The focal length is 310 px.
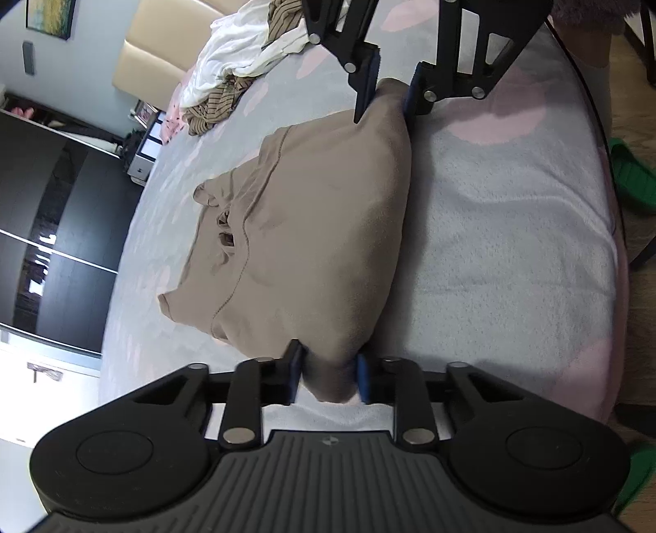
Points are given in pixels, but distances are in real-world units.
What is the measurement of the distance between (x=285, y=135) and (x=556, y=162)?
21.5cm

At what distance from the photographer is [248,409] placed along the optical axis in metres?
0.07

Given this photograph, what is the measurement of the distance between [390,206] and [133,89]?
77.57 inches

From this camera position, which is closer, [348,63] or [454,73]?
[454,73]

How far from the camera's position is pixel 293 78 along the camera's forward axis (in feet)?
1.10

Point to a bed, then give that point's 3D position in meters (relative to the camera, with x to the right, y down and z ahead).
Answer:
(512, 229), at (0.078, -0.018, 0.113)

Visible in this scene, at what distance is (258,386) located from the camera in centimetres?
8.3

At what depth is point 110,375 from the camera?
2.656ft

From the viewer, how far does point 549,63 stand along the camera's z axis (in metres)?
0.11

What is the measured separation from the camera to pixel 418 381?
0.09 m

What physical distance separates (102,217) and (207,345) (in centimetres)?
244.9

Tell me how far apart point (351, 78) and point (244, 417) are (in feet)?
0.56

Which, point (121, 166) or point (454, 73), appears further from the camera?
point (121, 166)

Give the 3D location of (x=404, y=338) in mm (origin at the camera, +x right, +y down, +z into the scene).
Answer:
(34, 30, 136)

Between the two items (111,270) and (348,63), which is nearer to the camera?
(348,63)

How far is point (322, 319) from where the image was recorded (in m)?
0.13

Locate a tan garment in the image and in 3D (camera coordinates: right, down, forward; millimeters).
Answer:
[312, 229], at (-10, -24, 168)

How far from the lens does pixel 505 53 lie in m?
0.09

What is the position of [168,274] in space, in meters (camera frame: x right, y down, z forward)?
(-0.264, 0.002, 0.453)
